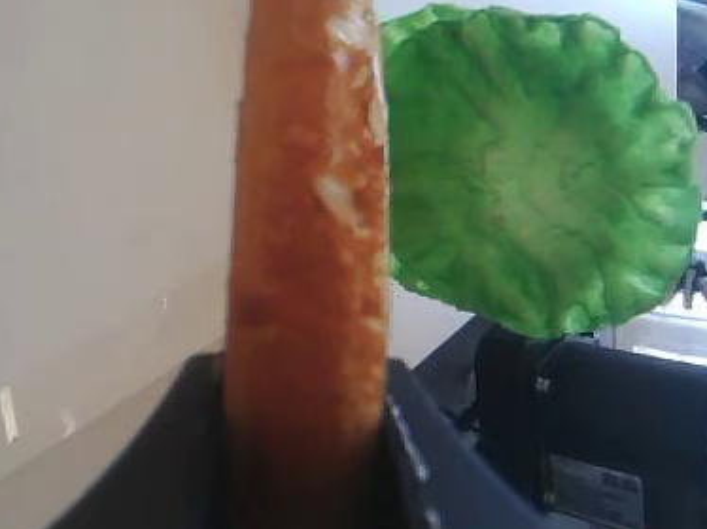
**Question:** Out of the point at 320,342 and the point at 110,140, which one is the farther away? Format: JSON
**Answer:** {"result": "point at 110,140"}

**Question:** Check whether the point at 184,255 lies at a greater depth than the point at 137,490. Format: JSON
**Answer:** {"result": true}

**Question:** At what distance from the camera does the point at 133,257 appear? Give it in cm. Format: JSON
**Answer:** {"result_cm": 27.0}

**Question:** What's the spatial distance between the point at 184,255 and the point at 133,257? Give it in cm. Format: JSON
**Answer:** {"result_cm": 2.2}

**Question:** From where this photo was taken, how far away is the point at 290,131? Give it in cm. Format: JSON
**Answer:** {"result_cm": 9.8}

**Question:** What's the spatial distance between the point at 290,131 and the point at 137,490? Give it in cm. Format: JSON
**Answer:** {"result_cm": 3.9}

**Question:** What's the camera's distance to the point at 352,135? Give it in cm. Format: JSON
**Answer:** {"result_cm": 9.9}

